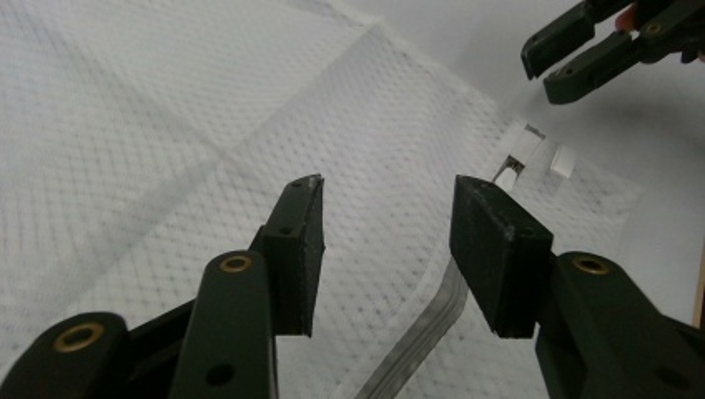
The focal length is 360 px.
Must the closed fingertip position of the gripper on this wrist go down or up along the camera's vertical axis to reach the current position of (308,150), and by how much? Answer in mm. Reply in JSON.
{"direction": "up", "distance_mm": 28}

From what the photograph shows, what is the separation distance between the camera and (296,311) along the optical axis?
79mm

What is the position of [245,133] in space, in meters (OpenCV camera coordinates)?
(-0.057, -0.035, 0.190)

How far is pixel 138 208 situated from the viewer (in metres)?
0.162

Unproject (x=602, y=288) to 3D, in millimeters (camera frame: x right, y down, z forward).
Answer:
(45, 16, 65)

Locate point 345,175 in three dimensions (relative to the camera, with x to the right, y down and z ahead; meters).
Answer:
(-0.004, -0.013, 0.192)

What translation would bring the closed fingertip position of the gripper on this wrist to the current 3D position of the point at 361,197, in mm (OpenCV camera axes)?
(-5, -3, 77)

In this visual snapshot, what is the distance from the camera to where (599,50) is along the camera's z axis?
17.6 centimetres

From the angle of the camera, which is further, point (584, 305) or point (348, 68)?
point (348, 68)

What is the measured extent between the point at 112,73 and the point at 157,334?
0.178 m

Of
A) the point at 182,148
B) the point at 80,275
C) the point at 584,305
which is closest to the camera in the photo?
the point at 584,305

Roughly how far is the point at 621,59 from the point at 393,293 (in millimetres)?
159

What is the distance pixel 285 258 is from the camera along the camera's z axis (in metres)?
0.077

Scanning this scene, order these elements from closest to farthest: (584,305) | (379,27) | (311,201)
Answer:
(584,305) < (311,201) < (379,27)

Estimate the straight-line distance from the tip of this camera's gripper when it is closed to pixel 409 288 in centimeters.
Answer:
7.6

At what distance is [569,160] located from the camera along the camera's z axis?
22.6 centimetres

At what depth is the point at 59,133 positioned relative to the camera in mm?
169

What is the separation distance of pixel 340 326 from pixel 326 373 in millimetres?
21

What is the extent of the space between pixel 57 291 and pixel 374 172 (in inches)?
5.88

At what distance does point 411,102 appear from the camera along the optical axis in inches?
8.88

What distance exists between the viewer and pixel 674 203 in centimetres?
23.7

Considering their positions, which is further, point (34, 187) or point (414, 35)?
point (414, 35)

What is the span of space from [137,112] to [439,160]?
164 mm

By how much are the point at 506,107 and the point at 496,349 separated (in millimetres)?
156

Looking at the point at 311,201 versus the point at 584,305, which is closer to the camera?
the point at 584,305

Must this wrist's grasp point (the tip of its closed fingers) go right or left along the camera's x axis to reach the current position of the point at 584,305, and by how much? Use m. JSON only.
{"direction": "right", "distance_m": 0.029}

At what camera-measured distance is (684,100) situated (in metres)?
0.284
